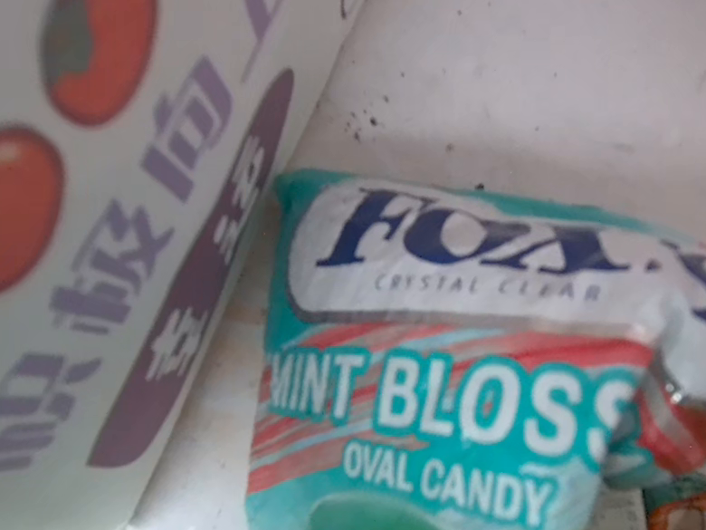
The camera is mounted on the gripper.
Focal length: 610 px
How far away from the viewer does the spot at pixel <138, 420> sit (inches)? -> 4.7
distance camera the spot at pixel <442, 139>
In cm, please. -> 15.2
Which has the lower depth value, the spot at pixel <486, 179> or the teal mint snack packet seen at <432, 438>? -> teal mint snack packet seen at <432, 438>
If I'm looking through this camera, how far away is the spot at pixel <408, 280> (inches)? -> 3.6
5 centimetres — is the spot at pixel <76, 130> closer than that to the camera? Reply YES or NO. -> NO.
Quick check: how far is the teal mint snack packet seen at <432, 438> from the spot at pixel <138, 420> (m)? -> 0.064
